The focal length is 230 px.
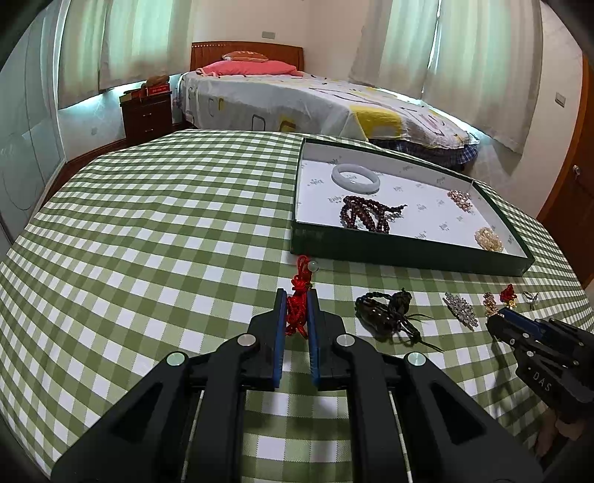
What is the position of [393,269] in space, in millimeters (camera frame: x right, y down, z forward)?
(87, 26, 192)

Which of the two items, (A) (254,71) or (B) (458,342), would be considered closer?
(B) (458,342)

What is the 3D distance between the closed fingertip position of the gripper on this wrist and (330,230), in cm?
6.3

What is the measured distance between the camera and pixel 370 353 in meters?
0.069

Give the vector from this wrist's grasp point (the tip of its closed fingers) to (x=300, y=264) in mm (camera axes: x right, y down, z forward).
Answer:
(2, -20, 10)

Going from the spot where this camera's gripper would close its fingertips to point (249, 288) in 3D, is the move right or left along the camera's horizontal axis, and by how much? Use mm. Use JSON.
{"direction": "left", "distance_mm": 35}

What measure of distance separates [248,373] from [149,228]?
0.192m

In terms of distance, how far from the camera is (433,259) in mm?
185

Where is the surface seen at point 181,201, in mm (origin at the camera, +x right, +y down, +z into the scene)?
(-130, -44, 232)

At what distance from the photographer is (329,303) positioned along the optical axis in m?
0.161

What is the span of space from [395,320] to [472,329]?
0.089 metres

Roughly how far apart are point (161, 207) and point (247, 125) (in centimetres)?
74.1

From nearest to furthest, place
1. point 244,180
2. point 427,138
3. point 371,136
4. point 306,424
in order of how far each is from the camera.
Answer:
point 306,424 → point 244,180 → point 371,136 → point 427,138

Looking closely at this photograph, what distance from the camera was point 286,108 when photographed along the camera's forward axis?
620 mm

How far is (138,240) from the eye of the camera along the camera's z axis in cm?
18.1

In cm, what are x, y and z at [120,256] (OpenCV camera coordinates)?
(-16.2, 1.5, 16.3)

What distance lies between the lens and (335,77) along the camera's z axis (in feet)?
6.544

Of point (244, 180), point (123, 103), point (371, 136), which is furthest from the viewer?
point (123, 103)

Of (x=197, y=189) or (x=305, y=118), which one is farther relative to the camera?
(x=305, y=118)

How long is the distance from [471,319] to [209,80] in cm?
159.6

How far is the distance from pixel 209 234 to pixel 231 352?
0.148m

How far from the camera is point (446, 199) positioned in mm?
315

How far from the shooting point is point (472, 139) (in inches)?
44.54

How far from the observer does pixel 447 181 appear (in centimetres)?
33.8

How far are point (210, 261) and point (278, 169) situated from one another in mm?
178

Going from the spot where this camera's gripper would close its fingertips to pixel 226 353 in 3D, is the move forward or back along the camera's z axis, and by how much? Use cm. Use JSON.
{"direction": "back", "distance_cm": 6.2}

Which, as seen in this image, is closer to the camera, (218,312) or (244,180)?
(218,312)
